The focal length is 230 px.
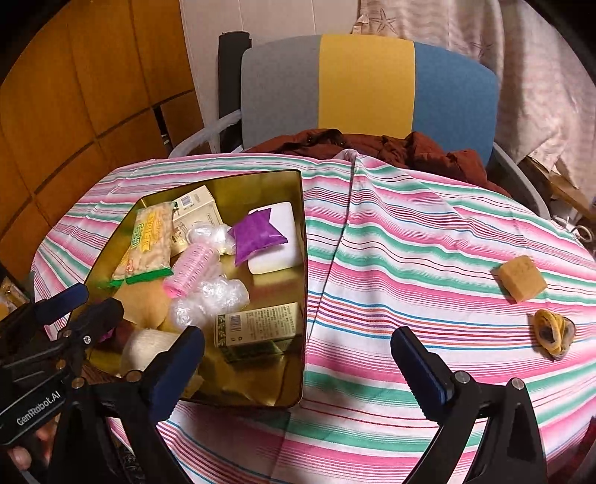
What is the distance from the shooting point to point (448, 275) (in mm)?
233

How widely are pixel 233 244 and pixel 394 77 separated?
0.86 meters

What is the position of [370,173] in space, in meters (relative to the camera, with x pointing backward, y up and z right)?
(-0.370, 0.155, 0.129)

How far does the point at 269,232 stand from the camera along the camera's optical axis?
0.22m

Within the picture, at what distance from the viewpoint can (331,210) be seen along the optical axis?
30.8 cm

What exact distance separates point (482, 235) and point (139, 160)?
1.35 meters

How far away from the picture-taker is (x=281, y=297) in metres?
0.23

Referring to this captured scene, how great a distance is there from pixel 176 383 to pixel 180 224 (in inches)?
8.99

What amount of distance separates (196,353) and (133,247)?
178 millimetres

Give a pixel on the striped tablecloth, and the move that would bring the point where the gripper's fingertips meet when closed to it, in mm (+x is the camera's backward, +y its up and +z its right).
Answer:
(409, 252), offset (-128, 46, 137)

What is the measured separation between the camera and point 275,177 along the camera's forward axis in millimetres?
297

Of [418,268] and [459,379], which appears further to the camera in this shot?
[418,268]

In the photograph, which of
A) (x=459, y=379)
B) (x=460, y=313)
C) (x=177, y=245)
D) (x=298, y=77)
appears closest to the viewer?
(x=459, y=379)

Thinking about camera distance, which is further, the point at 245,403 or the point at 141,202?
the point at 141,202

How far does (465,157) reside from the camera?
14.20 inches

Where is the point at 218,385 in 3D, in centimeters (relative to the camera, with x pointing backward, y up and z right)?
(-17.3, -11.0, -6.9)

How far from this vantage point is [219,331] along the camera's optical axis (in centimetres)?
16.4

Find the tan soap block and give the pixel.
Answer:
(521, 277)

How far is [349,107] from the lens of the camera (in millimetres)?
733
